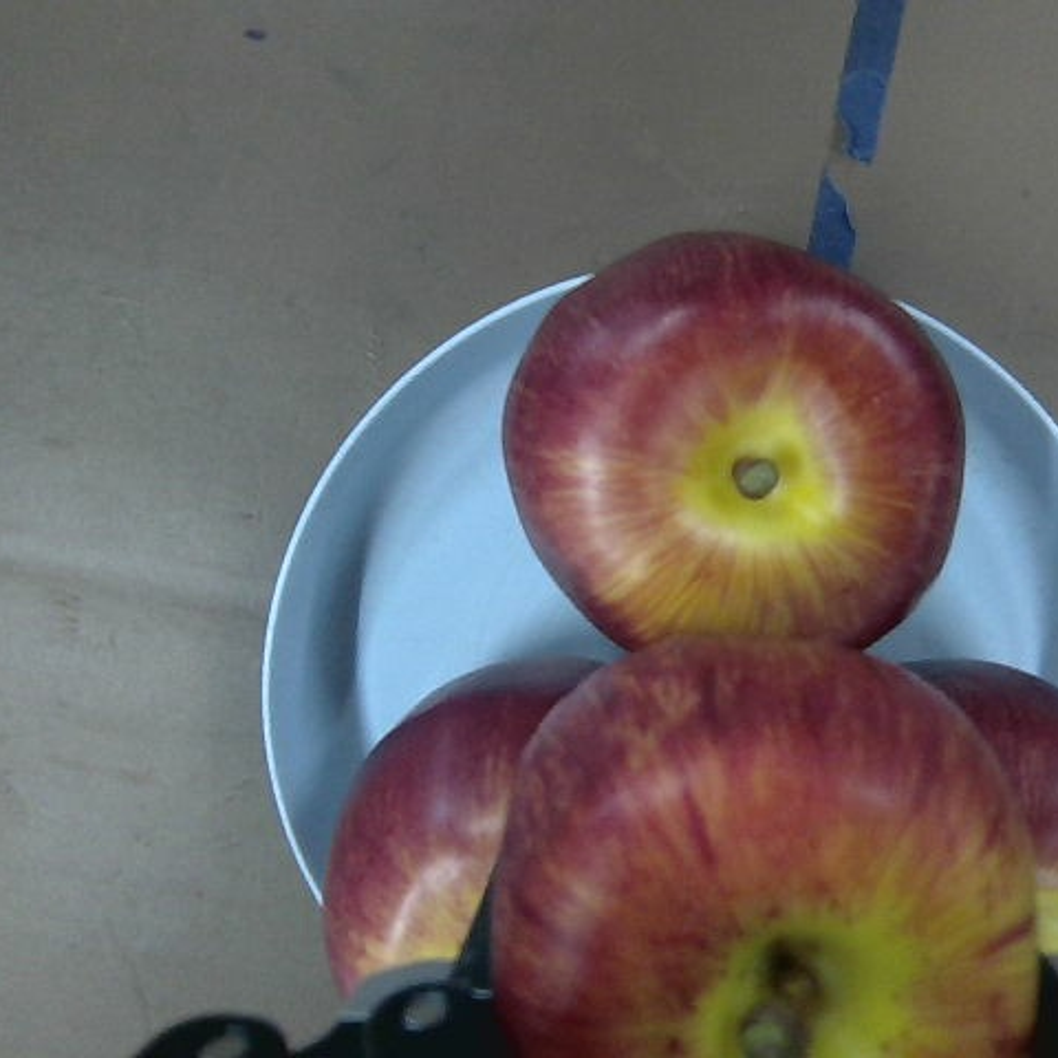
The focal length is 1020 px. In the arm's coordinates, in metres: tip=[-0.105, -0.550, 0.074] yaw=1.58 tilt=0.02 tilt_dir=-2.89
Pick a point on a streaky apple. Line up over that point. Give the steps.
Streaky apple: pixel (768, 843)
Where the gripper would land: (709, 763)
Gap right in the image ≈ 0.001 m
Gap up in the image ≈ 0.029 m (measured parallel to the ground, though from here the point appears below the landing spot)
Image right, in the arm's axes = (cos(yaw), sin(yaw)) = (cos(1.58), sin(1.58)) = (-0.009, 1.000)
Image up, in the arm's axes = (-sin(yaw), cos(yaw)) = (-1.000, -0.009)
Move = gap right × image right + gap up × image up = 0.001 × (-0.009, 1.000) + 0.029 × (-1.000, -0.009) = (-0.029, 0.001) m
Target = tip + move = (-0.105, -0.550) + (-0.029, 0.001) = (-0.134, -0.549) m
Length of the move = √((-0.029)² + 0.001²) = 0.029 m
Already lined up (within 0.02 m)? 0.029 ≥ 0.02, so no
